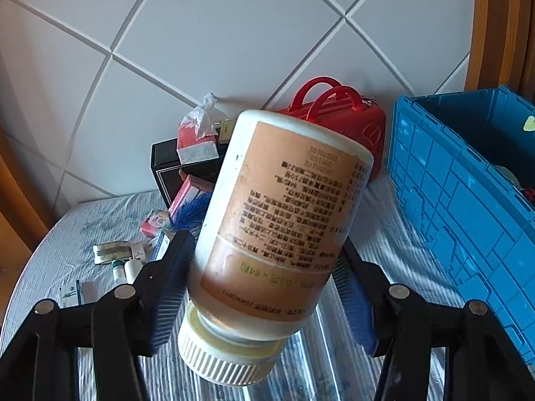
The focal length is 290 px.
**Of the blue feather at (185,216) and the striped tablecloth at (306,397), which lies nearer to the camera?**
the striped tablecloth

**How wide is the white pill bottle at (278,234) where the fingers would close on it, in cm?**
4.6 cm

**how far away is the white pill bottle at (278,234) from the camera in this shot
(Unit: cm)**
8.0 cm

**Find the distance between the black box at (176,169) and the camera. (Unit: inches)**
25.7 in

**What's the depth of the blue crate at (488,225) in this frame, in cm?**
32.0 cm

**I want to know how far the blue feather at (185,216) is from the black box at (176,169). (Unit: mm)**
111 mm

